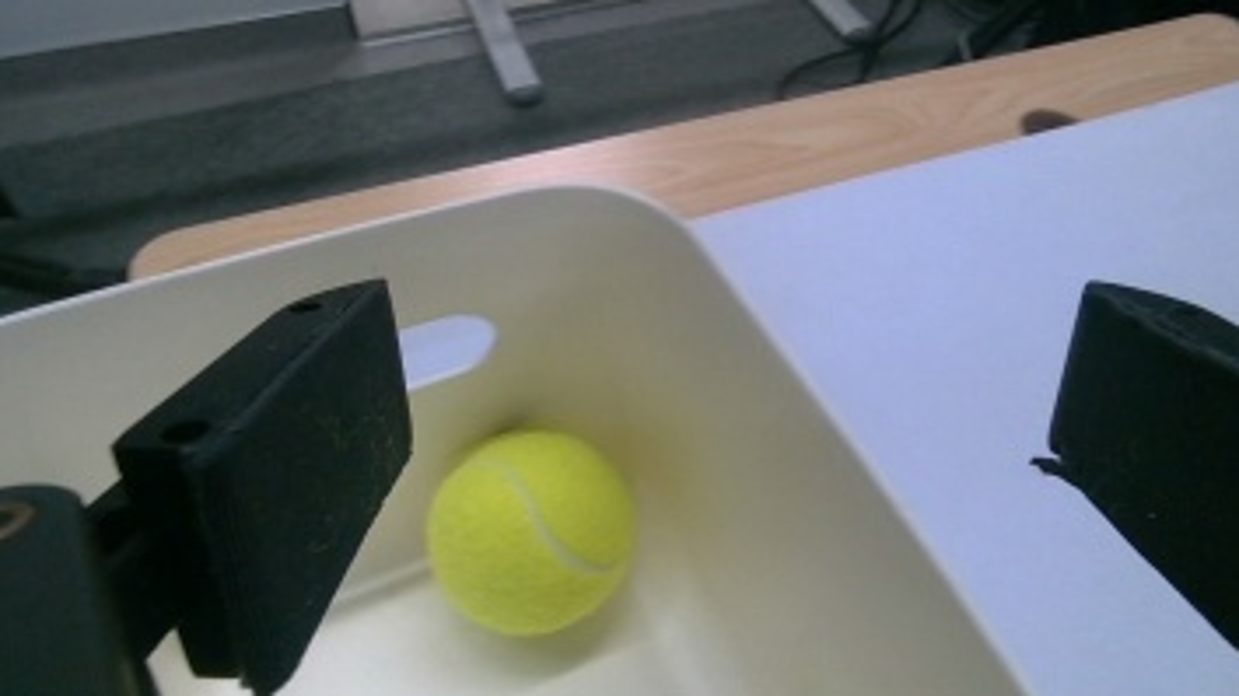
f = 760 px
Q: To grasp the tennis ball at (530, 522), what opening width is needed?
A: 66 mm or so.
Q: Distance of the tennis ball at (530, 522) from the lens?
A: It's 233 mm away.
